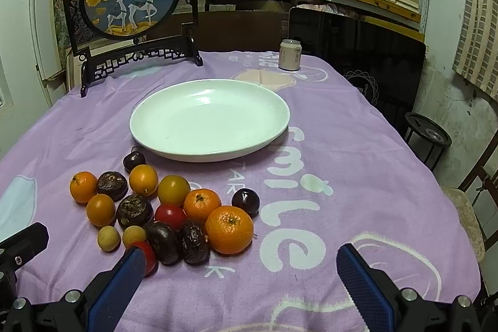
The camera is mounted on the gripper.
- Determine the physical width of the big orange at x=230, y=226. I need it in centimeters.
- approx. 4.4cm
- Tell me the distance between the big orange at x=230, y=226 and the big white plate at x=203, y=120. I need it in centimeters.
- approx. 23.6cm
- Check which of the red tomato at x=170, y=214 and the big white plate at x=203, y=120 is farther from the camera.
- the big white plate
